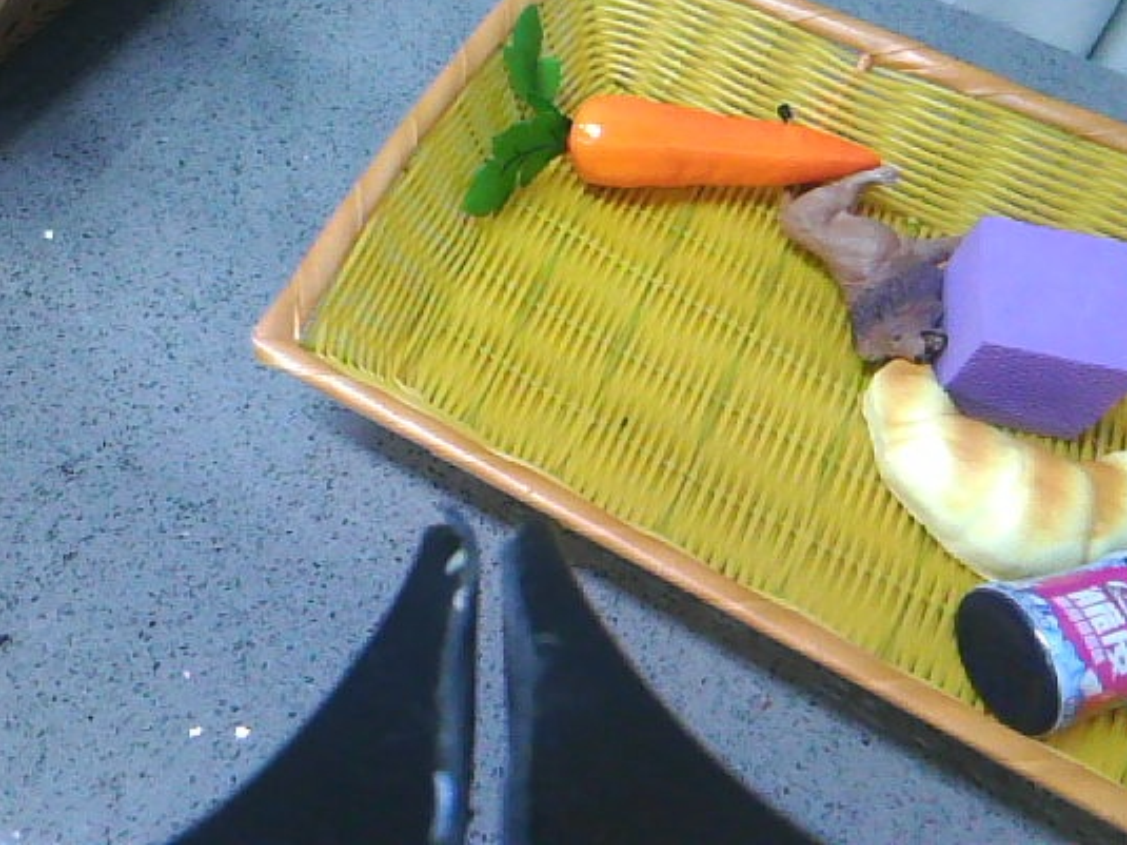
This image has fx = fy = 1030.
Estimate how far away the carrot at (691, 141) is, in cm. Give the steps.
Physical span ≈ 13.0 cm
Edge pixels: (567, 141), (854, 141)
Span in pixels = 854 − 567 = 287 px
Depth = focal length × physical span / span in pixels = 1030 × 13.0 / 287 = 46.7 cm
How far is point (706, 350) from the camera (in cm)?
43.8
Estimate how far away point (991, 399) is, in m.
0.41
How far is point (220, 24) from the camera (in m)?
0.54
